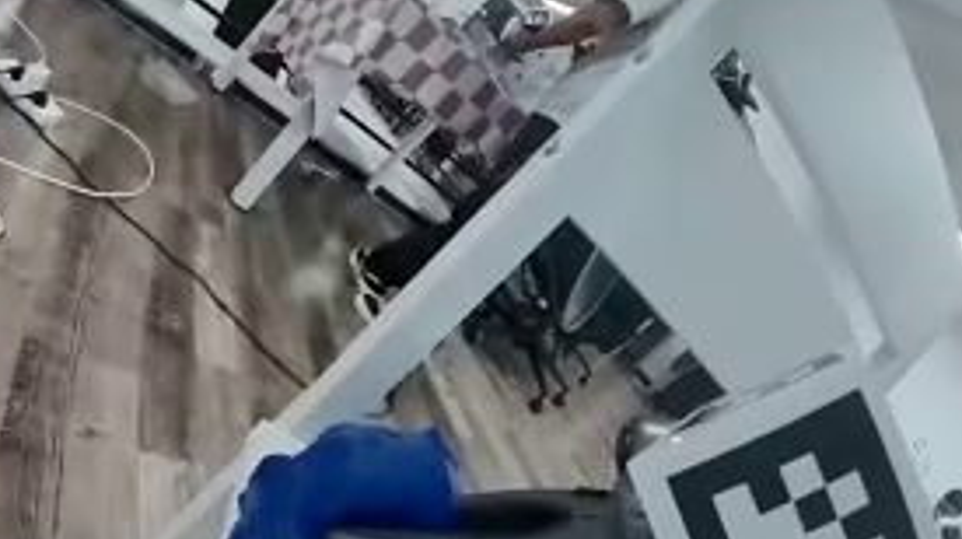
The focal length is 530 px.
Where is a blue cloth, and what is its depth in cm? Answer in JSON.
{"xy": [362, 474], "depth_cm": 19.8}
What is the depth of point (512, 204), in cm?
24.5
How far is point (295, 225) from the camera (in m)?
1.613
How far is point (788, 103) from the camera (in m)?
0.248
